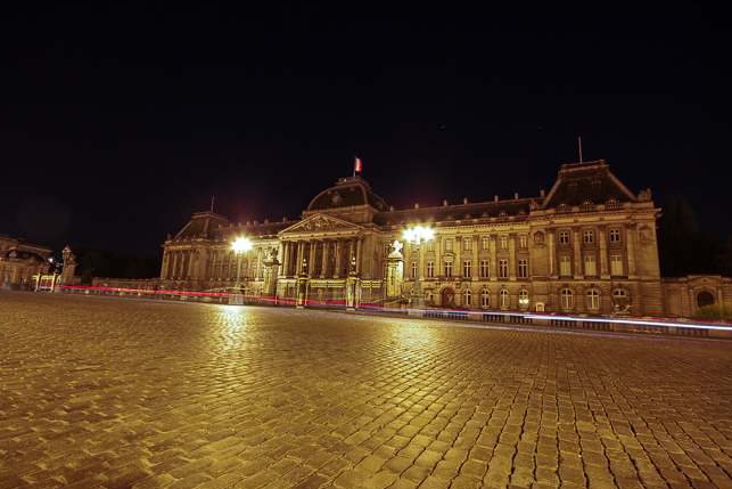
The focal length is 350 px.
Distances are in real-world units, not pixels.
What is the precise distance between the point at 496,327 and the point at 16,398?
20120 mm

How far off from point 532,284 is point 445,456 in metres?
45.6

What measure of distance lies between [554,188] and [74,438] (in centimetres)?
5176

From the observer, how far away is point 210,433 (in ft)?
11.3

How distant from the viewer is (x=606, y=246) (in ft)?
134

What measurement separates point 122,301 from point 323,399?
3254 centimetres

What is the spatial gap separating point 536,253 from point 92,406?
47.3 m

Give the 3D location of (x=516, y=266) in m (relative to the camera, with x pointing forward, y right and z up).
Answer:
(46.84, 19.85, -2.89)

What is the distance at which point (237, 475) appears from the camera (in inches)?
104

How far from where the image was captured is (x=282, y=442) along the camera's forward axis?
3338 mm

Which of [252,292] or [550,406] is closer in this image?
[550,406]

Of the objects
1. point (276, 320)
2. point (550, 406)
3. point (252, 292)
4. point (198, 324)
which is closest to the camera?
point (550, 406)

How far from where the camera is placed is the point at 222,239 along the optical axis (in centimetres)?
7161

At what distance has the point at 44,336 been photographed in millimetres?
8595

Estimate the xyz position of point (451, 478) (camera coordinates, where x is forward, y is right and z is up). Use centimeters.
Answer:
(282, 68, -187)

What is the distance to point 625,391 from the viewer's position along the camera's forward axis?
6.14m

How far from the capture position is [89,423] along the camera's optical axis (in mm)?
3493

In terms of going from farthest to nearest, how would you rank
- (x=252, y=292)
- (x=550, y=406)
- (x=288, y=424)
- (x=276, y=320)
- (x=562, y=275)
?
(x=252, y=292), (x=562, y=275), (x=276, y=320), (x=550, y=406), (x=288, y=424)

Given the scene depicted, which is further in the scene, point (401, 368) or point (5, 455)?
point (401, 368)

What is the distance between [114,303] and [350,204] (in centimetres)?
3869

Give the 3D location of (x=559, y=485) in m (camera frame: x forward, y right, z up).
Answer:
(2.83, 1.53, -1.91)

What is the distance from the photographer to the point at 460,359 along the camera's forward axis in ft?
28.3
